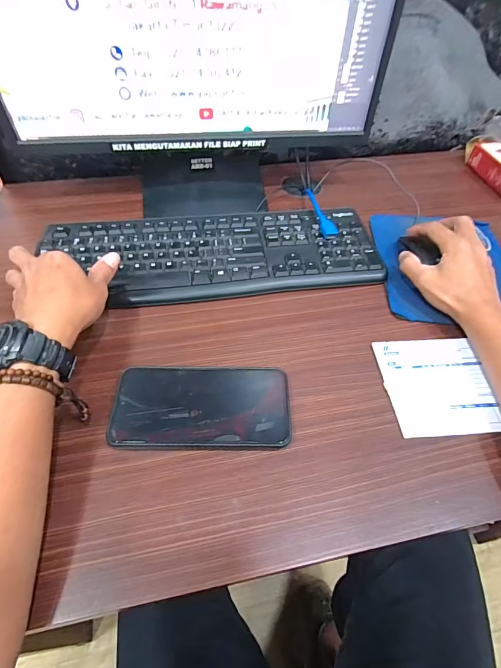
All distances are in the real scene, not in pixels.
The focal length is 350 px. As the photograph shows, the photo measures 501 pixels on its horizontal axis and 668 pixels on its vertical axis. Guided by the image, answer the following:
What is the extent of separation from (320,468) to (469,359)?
20.9 centimetres

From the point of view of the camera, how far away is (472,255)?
386 mm

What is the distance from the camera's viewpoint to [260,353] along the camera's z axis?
1.247ft

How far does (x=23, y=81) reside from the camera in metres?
0.43

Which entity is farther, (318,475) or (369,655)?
(369,655)

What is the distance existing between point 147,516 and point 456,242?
0.41 m

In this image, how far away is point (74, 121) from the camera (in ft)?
1.52

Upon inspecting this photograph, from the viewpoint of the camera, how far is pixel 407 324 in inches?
16.13

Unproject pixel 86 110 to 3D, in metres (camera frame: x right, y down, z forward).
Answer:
(-0.212, -0.290, 0.457)

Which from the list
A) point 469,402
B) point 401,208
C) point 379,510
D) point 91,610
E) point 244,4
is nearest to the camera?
point 91,610

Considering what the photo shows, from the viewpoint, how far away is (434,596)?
443 millimetres

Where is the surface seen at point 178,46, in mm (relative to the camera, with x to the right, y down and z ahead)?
(-85, -343, 420)

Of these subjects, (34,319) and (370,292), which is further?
(370,292)

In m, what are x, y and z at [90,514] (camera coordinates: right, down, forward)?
(-0.127, 0.143, 0.280)

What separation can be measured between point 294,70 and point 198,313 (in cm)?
33.9

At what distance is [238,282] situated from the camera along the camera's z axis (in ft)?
1.40

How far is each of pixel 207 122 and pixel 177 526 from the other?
489 millimetres

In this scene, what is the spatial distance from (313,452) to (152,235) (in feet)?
1.11

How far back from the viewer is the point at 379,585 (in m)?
0.46

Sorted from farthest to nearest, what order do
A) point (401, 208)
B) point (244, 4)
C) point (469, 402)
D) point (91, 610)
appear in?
point (401, 208) > point (244, 4) > point (469, 402) > point (91, 610)

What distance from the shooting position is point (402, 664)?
41.5cm

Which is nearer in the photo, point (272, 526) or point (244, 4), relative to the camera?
point (272, 526)

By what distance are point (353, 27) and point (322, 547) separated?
56.2 centimetres
